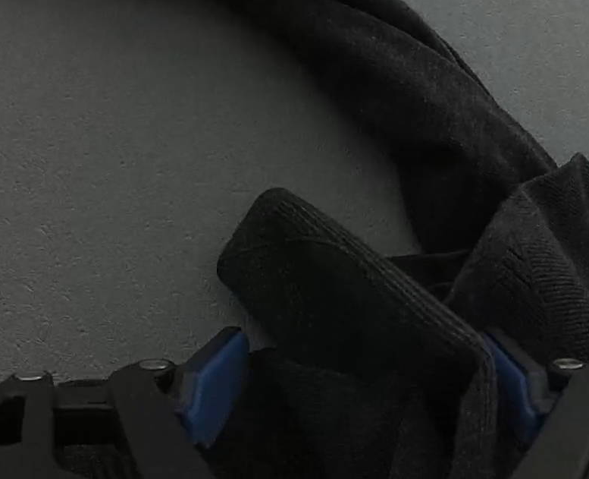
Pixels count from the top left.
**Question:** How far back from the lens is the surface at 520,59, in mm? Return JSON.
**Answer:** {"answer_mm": 235}

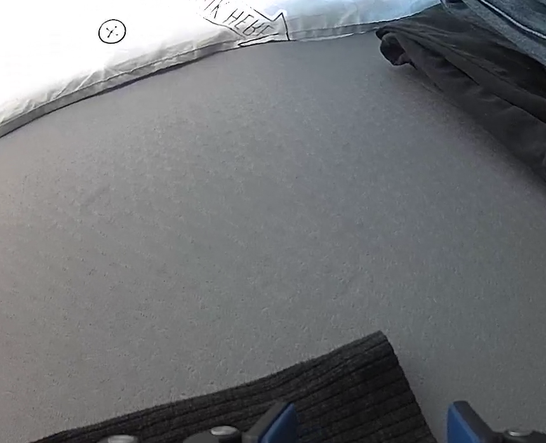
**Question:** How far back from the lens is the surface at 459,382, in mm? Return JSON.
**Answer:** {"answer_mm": 177}

